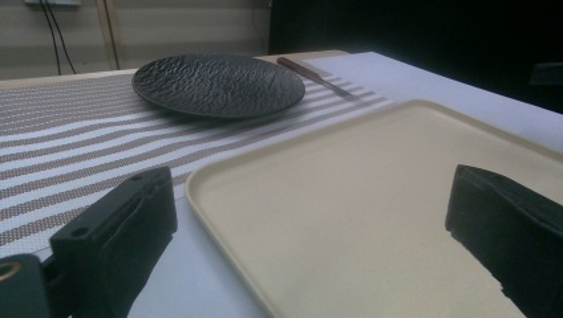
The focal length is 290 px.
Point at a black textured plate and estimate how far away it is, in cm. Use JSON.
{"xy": [210, 85], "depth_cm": 38.2}
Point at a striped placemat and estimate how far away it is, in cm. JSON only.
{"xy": [86, 135], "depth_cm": 26.7}
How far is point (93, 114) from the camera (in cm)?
29.9
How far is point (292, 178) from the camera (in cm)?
24.9
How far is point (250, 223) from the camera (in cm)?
20.1
